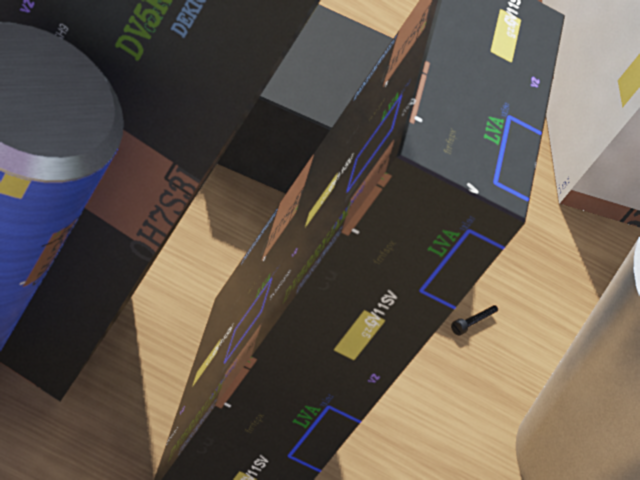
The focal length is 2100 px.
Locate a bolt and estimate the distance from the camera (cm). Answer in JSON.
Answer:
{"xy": [463, 324], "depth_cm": 74.7}

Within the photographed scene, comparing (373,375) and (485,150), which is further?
(373,375)

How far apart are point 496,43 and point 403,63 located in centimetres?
2.7

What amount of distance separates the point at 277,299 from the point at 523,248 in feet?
0.719

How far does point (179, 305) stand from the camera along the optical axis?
0.701 m

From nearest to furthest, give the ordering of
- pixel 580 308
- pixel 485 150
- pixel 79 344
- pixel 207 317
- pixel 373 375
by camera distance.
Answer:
pixel 485 150, pixel 373 375, pixel 79 344, pixel 207 317, pixel 580 308

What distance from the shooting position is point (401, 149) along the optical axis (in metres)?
0.533

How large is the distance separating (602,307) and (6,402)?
0.633 feet

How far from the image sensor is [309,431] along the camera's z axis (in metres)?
0.609

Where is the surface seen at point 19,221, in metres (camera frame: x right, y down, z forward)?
(-0.077, -0.005, 0.539)

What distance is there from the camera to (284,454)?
2.029ft

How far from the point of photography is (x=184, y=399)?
2.193 ft

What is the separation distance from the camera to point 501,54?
57.5 cm

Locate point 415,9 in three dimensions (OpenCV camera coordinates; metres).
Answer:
(0.028, -0.066, 0.606)

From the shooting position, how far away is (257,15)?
1.761ft

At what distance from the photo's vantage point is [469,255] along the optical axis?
0.549 m

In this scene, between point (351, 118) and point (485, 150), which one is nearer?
point (485, 150)

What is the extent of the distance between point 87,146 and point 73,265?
3.39 inches
